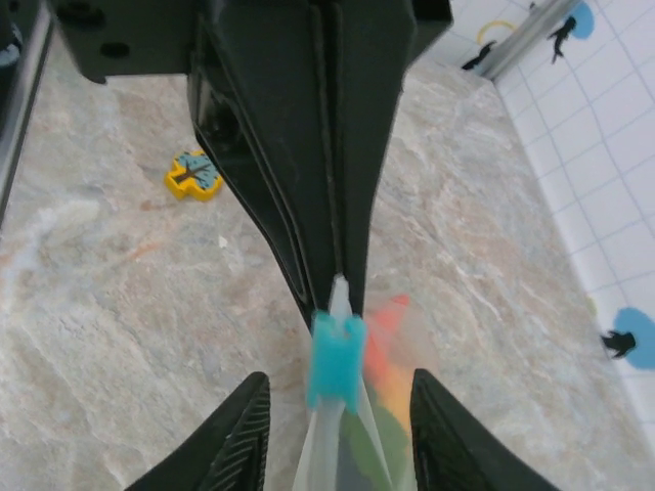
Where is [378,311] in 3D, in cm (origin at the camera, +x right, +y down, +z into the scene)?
(4.8, 6.8, 41.6)

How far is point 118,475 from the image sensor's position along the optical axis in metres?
0.260

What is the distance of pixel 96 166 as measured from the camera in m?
0.347

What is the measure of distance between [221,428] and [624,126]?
0.754m

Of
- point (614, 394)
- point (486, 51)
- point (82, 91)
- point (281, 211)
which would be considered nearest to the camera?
point (281, 211)

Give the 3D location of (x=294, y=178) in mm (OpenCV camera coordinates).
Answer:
(-8, -14, 86)

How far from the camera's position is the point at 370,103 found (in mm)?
87

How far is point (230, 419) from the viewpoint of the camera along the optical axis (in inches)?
2.69

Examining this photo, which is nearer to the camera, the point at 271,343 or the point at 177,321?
the point at 177,321

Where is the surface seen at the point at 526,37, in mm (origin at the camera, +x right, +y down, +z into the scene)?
(373, -399, 756)

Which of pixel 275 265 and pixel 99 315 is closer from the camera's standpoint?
pixel 99 315

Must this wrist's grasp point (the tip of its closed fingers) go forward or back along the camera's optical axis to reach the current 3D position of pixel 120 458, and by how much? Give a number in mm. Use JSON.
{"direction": "forward", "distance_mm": 170}

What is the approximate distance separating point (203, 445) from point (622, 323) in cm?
70.1

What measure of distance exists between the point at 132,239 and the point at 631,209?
67.1 centimetres

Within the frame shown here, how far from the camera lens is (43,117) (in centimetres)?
34.5

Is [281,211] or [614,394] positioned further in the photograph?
[614,394]

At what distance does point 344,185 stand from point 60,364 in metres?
0.280

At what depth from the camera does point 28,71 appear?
356 mm

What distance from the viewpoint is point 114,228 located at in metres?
0.331

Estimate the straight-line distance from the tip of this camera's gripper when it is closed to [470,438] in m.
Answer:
0.039

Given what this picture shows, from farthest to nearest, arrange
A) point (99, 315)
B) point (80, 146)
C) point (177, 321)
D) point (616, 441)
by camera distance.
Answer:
point (616, 441) → point (80, 146) → point (177, 321) → point (99, 315)

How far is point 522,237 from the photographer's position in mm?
597

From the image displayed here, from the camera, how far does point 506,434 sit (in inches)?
16.53

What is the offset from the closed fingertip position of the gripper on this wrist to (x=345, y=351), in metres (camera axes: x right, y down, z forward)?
(0.001, -0.009, 0.003)

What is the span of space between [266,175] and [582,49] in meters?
0.811

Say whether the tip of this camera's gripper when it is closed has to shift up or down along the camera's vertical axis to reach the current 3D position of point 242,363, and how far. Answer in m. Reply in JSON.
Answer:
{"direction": "down", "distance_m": 0.062}
